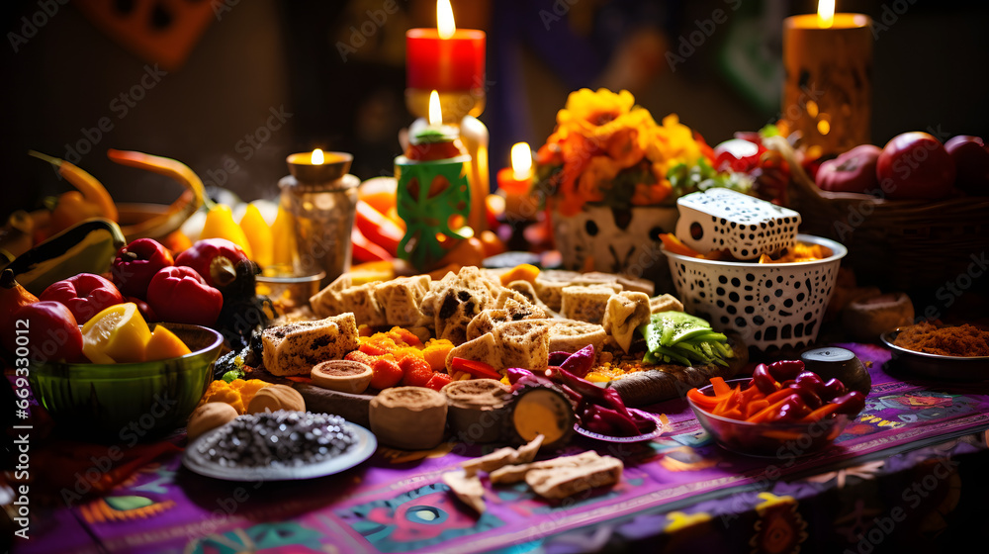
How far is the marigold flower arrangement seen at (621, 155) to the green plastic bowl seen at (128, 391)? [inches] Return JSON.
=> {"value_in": 24.7}
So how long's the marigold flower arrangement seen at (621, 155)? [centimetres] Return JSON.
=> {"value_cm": 23.9}
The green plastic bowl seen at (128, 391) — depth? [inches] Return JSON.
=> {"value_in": 39.9}
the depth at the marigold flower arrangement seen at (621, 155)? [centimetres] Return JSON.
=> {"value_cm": 137.3}
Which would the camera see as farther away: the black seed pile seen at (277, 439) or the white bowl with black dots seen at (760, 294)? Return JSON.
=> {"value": "white bowl with black dots"}
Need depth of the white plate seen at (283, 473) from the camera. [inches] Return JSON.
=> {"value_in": 36.7}
